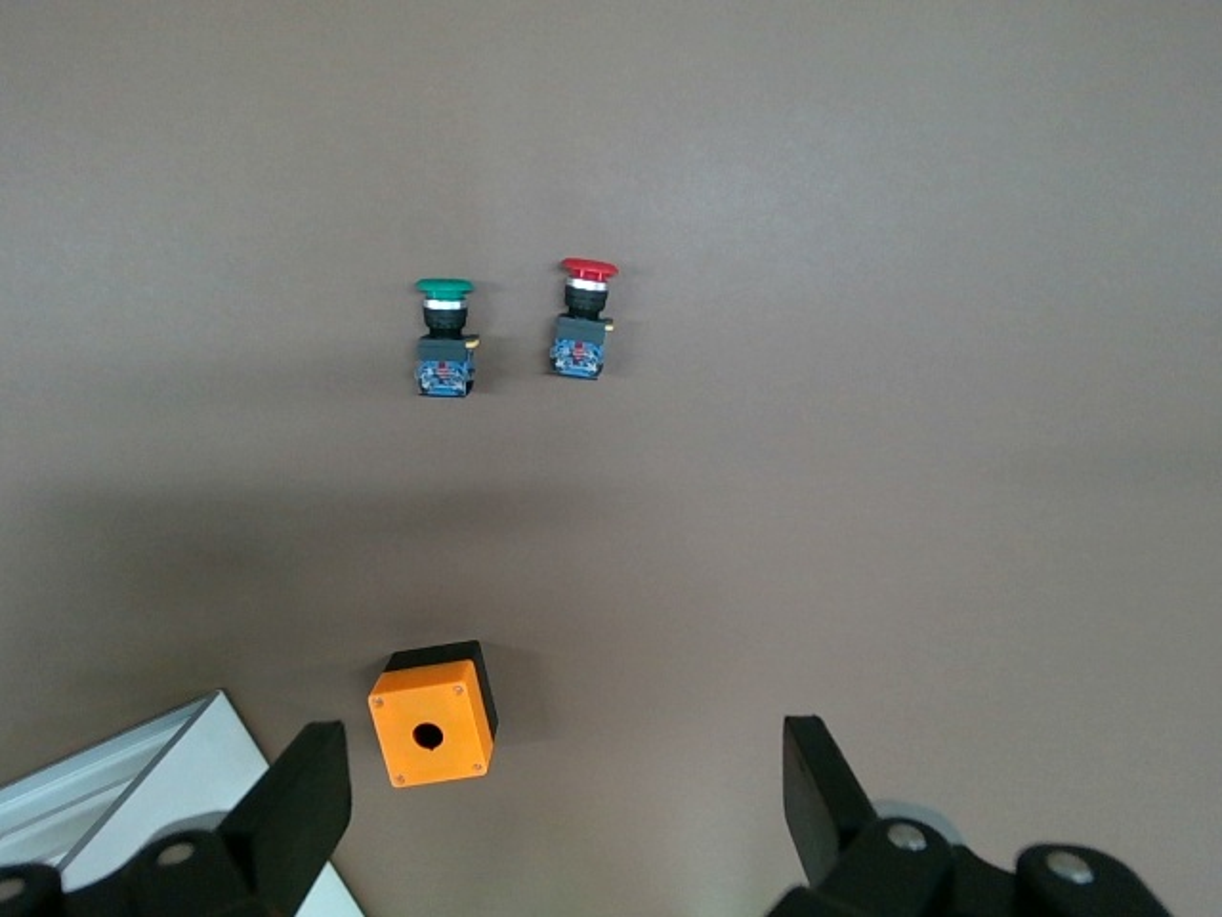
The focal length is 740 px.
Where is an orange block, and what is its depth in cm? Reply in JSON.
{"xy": [430, 702], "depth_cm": 52.8}
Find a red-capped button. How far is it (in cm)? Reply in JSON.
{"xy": [583, 268], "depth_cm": 49.3}
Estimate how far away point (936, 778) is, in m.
0.62
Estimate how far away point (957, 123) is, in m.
0.49
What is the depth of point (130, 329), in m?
0.52
